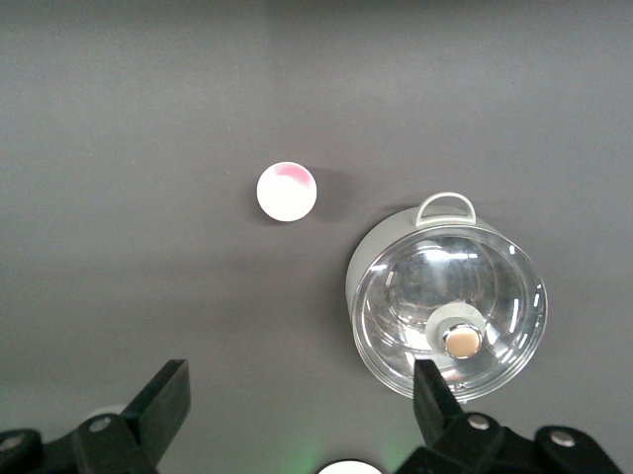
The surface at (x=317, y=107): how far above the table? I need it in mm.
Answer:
0 mm
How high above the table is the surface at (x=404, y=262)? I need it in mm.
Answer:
29 mm
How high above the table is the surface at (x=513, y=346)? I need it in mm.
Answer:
105 mm
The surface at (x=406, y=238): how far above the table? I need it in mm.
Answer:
123 mm
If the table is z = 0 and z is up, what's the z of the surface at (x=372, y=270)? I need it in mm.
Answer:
111 mm
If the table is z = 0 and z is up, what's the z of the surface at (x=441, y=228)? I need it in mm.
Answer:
119 mm
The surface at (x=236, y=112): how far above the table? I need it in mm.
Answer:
0 mm
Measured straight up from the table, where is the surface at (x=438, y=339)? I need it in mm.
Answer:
164 mm
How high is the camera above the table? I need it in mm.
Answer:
562 mm
